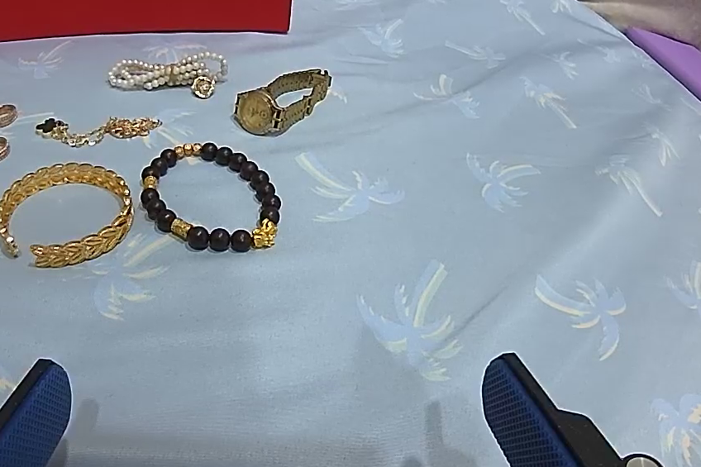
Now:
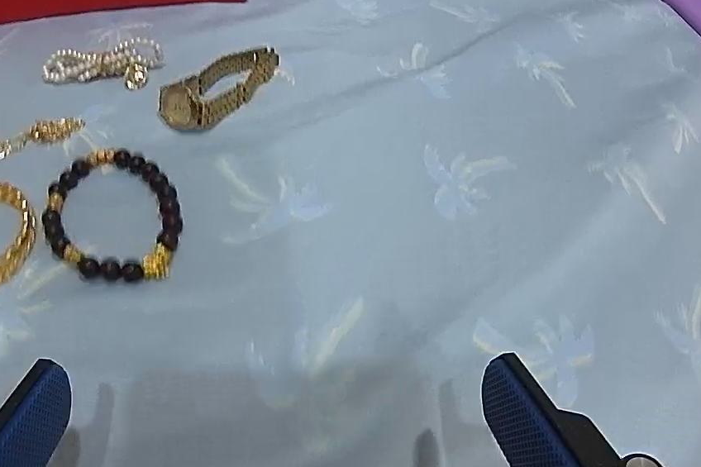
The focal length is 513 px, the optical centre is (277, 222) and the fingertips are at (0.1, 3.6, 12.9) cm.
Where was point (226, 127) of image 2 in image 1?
[295, 132]
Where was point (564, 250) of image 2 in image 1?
[588, 233]
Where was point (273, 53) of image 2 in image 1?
[326, 74]
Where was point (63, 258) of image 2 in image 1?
[168, 230]
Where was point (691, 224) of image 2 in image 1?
[681, 219]
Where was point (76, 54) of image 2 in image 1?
[142, 64]
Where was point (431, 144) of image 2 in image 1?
[470, 152]
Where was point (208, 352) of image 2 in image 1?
[323, 308]
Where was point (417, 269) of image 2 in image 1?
[480, 244]
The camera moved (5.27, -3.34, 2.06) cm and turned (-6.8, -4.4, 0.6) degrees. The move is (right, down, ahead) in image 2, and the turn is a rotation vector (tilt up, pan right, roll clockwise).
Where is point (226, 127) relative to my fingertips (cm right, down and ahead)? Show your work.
Match in image 1: (295, 132)
Lens distortion: small
Without the rotation = (295, 132) rotated by (6.8, 4.4, -0.6) degrees = (334, 66)
Disparity in x = 334 − 226 = 108 px
Pixels from centre = 334 − 277 = 57 px
Depth = (focal length × move right − pixels from centre × move ahead) / disparity = (513 × 5.27 − 57 × 2.06) / 108 = (2703.51 − 117.42) / 108 = 2586.09 / 108 = 23.9 cm
Right of the camera = (x − centre x) × depth / focal length = (226 − 277) × 23.9 / 513 = -2.4 cm
Down from the camera = (y − centre y) × depth / focal length = (127 − 222) × 23.9 / 513 = -4.4 cm
Offset = (right, down, depth) − fingertips = (-2.4, -4.4, 23.9) − (0.1, 3.6, 12.9) = (-2.5, -8.0, 11.0) cm
Between the fingers? no
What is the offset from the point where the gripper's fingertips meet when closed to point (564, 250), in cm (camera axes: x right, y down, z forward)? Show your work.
Match in image 1: (588, 233)
Lens distortion: noticeable, but triangulation still works here
Without the rotation = (588, 233) rotated by (6.8, 4.4, -0.6) degrees = (646, 167)
Disparity in y = 167 − 250 = -83 px
Pixels from centre = 167 − 222 = -55 px
Depth = (focal length × move down − pixels from centre × move ahead) / disparity = (513 × (-3.34) − (-55) × 2.06) / (-83) = (-1713.42 − (-113.3)) / (-83) = -1600.12 / (-83) = 19.3 cm
Right of the camera ≈ 12.1 cm
Down from the camera ≈ 1.2 cm
Offset = (right, down, depth) − fingertips = (12.1, 1.2, 19.3) − (0.1, 3.6, 12.9) = (12.0, -2.4, 6.4) cm
Between the fingers? no
